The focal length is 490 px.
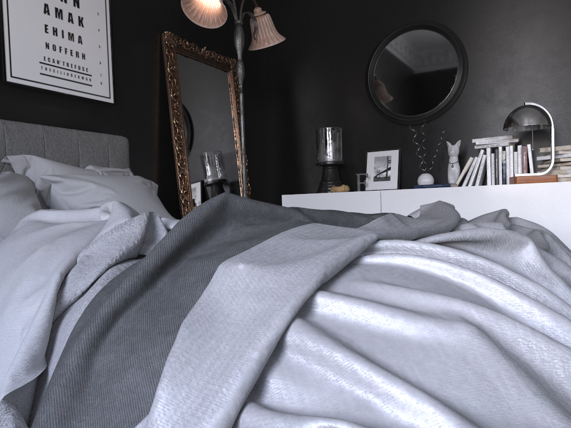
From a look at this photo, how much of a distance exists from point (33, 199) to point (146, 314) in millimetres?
1599

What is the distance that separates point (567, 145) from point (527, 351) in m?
3.81

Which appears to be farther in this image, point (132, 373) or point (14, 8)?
point (14, 8)

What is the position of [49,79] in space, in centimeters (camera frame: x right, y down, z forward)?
(-143, -87, 298)

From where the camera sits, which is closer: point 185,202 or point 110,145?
point 110,145

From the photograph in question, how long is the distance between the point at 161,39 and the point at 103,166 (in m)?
1.31

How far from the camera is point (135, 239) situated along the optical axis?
1274mm

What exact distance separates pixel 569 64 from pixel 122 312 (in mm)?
4169

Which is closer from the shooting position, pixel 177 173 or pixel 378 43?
pixel 177 173

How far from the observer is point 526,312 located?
2.79 feet

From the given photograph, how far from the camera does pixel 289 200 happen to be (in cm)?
444

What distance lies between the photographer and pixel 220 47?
180 inches

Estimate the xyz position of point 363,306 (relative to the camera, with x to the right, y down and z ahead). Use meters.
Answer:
(0.12, 0.13, 0.78)

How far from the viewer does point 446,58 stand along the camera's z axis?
4326 millimetres

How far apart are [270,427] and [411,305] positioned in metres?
0.31

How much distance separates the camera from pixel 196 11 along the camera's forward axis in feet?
11.2

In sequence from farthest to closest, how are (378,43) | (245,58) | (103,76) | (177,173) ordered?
(245,58) → (378,43) → (177,173) → (103,76)

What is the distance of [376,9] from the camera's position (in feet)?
15.2

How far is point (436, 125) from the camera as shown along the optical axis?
4.42 meters

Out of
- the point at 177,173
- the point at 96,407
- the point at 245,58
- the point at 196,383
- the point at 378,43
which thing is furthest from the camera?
the point at 245,58

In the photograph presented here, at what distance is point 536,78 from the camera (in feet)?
13.2

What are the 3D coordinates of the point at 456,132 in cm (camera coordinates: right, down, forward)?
(150, -80, 434)

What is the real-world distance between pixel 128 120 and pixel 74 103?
46 centimetres
